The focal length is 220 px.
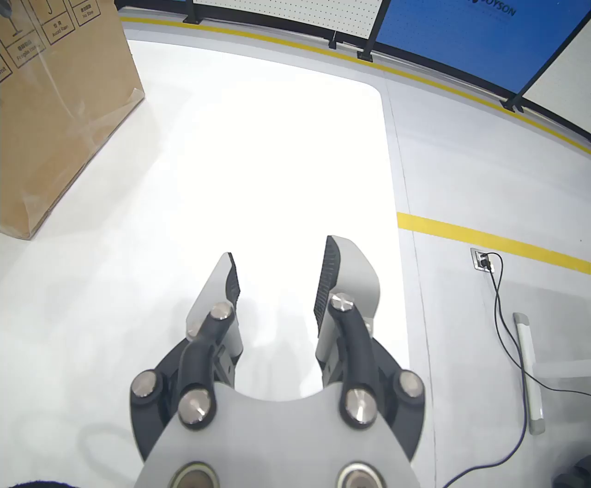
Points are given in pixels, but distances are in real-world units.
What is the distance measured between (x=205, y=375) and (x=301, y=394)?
141 millimetres

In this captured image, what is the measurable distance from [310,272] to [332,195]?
103mm

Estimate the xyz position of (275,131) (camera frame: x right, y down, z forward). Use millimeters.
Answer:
(-21, -152, 301)

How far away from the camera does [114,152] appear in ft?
0.814

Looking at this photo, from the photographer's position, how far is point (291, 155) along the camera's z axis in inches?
11.18

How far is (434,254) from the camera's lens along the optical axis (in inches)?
42.83

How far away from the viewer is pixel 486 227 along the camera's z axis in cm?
122.4

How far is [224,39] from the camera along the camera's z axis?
5.329ft

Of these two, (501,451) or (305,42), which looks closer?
(501,451)

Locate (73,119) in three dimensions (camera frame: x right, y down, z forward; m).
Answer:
(-0.220, -0.125, 0.207)

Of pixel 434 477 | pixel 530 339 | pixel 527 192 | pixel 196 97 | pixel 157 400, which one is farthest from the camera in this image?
pixel 527 192

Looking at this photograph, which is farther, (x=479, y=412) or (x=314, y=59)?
(x=314, y=59)

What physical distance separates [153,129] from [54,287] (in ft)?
0.670

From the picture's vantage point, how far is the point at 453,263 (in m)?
1.082

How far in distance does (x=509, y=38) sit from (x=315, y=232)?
8.642 ft

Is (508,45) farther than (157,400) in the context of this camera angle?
Yes

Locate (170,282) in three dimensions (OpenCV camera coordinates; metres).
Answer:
(-0.106, 0.035, 0.195)

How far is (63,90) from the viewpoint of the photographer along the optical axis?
187mm

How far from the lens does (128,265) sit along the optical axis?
0.646 feet

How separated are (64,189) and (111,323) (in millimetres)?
160

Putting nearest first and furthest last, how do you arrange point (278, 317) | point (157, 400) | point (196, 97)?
point (157, 400), point (278, 317), point (196, 97)

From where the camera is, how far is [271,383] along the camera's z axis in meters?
0.173

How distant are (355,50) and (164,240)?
7.856 feet
